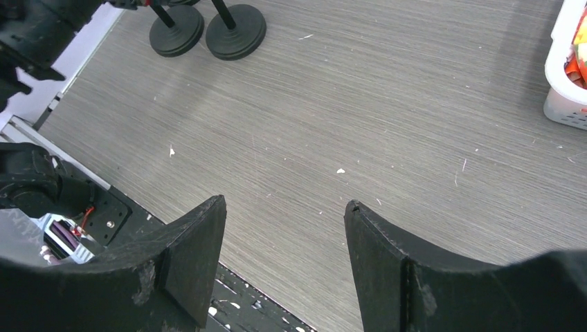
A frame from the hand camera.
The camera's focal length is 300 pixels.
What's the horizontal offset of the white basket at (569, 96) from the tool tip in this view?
right 25.5 cm
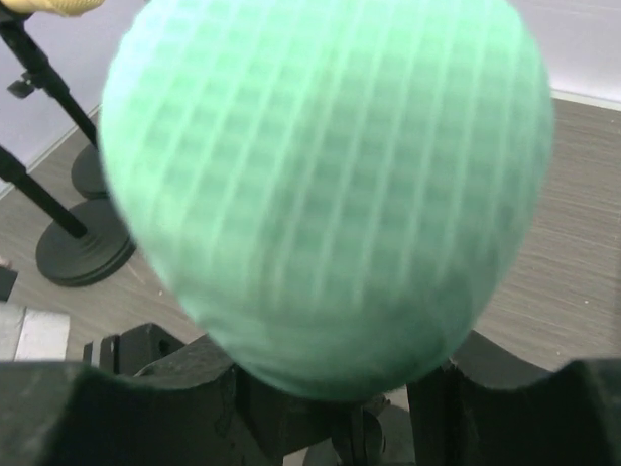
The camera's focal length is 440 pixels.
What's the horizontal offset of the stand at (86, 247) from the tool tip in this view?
left 28.7 cm
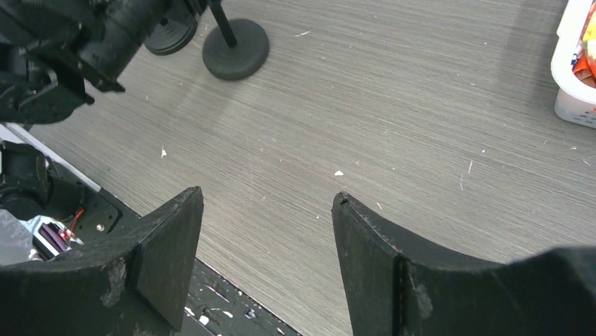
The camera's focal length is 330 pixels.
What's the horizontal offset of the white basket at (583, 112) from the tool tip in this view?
right 31.4 cm
